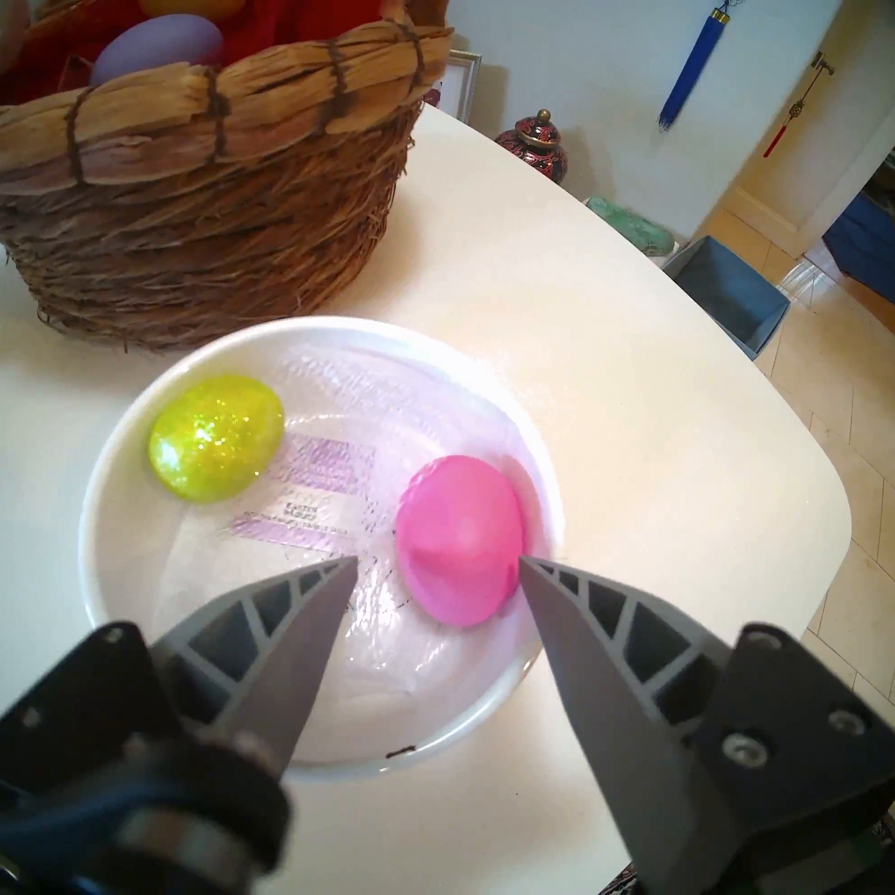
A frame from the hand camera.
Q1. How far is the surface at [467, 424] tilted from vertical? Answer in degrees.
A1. 25

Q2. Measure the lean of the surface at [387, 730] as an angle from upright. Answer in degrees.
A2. 17

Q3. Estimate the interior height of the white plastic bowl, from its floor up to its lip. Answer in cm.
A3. 4.2

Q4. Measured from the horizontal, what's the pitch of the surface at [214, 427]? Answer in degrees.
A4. 8

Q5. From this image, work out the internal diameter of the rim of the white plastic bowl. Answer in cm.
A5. 12.7

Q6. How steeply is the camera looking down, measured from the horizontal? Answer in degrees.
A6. 60

